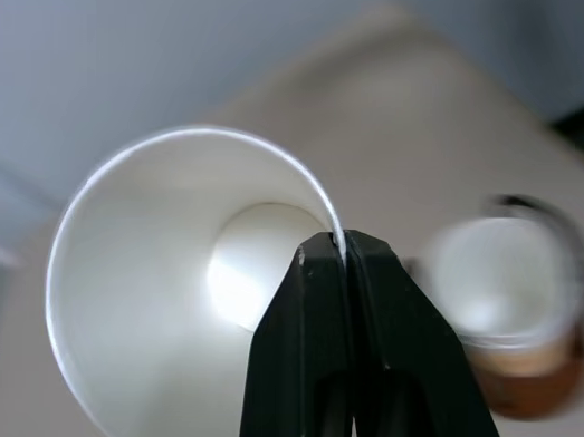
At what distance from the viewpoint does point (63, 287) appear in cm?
10.0

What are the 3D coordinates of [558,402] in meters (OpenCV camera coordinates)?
(0.169, 0.117, 0.277)

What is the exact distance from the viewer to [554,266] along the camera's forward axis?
0.220m

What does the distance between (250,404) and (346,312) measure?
2.0 centimetres

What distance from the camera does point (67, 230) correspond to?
0.323 ft

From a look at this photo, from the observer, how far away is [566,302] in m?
0.215

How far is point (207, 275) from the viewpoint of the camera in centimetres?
15.0

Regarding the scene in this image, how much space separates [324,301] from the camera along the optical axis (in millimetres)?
69

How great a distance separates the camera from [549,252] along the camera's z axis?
0.736ft

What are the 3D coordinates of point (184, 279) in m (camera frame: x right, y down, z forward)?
(-0.035, 0.020, 0.144)

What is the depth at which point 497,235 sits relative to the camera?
0.241 m

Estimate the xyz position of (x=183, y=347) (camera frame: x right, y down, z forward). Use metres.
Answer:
(-0.033, 0.039, 0.132)

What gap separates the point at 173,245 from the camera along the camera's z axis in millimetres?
138
